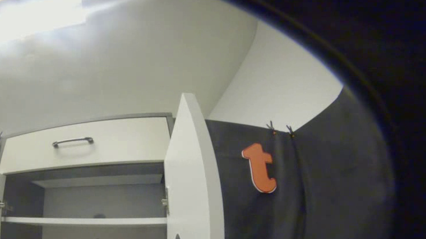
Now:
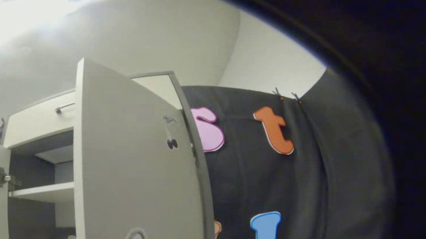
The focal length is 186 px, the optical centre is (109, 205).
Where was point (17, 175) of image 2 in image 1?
[9, 201]
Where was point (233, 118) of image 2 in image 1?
[221, 155]
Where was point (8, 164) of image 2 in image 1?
[2, 190]
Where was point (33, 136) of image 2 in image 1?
[28, 168]
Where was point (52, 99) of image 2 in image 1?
[52, 129]
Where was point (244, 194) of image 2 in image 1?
hidden
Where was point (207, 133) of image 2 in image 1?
hidden
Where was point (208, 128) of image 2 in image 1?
hidden
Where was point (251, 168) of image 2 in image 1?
[230, 206]
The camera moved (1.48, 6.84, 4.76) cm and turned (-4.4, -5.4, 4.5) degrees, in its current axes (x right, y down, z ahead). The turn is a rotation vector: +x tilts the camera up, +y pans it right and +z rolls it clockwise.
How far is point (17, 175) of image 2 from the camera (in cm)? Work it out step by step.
In image 1: (9, 201)
Lens distortion: too large to triangulate
Depth ≈ 51.5 cm
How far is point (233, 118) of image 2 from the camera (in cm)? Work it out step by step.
In image 1: (221, 155)
Lens distortion: too large to triangulate
Depth ≈ 54.2 cm
